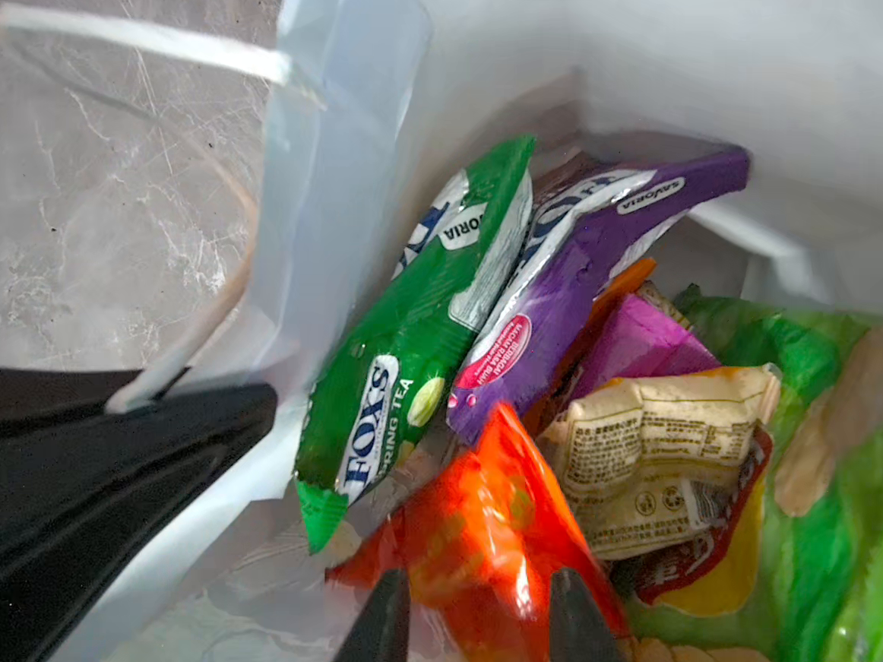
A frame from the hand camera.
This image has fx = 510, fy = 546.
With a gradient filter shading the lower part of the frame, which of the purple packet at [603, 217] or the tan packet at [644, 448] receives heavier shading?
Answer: The tan packet
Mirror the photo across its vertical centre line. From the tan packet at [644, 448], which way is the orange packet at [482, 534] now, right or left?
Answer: Right
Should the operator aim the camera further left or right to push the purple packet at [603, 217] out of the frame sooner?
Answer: Left
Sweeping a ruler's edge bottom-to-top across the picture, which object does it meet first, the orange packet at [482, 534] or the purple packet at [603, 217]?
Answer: The orange packet
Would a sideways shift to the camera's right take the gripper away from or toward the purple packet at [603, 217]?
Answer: Toward
